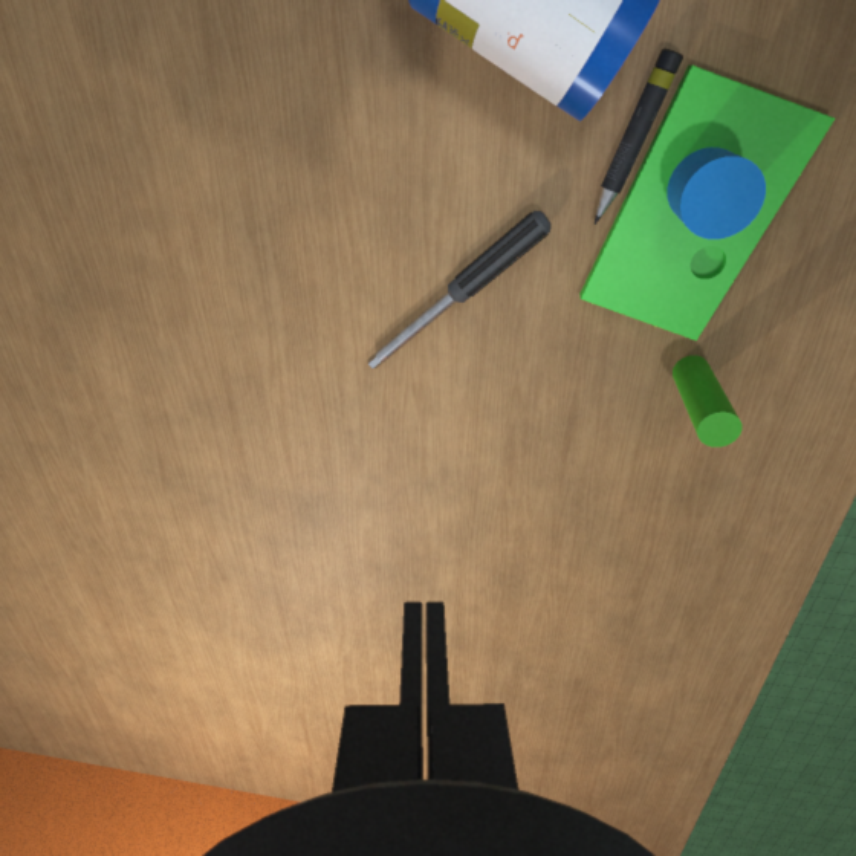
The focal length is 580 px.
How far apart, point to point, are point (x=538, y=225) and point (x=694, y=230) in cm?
8.9 cm
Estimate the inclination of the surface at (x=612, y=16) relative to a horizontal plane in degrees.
18°
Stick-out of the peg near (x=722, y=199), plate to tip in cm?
3.9 cm
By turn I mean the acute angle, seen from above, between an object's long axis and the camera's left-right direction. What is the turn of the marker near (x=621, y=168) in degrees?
73°
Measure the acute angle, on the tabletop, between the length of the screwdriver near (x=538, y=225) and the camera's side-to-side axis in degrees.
43°
